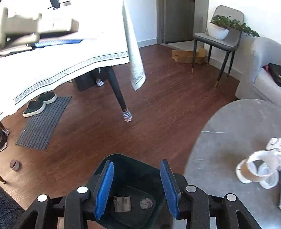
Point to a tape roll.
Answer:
[15, 165]

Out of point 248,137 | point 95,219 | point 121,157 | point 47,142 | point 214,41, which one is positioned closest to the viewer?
point 95,219

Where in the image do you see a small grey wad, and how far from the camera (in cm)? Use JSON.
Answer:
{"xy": [146, 203], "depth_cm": 52.0}

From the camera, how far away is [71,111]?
1.02m

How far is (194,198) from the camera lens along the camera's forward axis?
0.213 ft

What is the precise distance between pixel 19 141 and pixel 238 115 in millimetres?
1347

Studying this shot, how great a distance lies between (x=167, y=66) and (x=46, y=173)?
1.51 metres

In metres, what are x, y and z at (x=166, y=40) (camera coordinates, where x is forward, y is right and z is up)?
(2.167, 0.464, 1.307)

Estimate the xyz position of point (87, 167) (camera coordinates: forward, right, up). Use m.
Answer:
(0.686, -0.292, -0.285)

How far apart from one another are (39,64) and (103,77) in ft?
2.95

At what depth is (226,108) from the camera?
8.77 inches

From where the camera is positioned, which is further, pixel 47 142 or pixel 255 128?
pixel 47 142

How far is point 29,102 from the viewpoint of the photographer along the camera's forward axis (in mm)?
1021

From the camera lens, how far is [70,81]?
136.3cm

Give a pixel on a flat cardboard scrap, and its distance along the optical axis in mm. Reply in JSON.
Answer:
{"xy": [122, 203], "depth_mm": 530}

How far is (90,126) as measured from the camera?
2.944 ft

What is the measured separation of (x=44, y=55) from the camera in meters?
0.36

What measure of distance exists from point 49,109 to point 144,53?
4.559 feet

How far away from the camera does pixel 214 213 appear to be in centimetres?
5.9

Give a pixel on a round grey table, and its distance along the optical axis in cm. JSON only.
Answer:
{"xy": [227, 143], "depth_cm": 17.1}
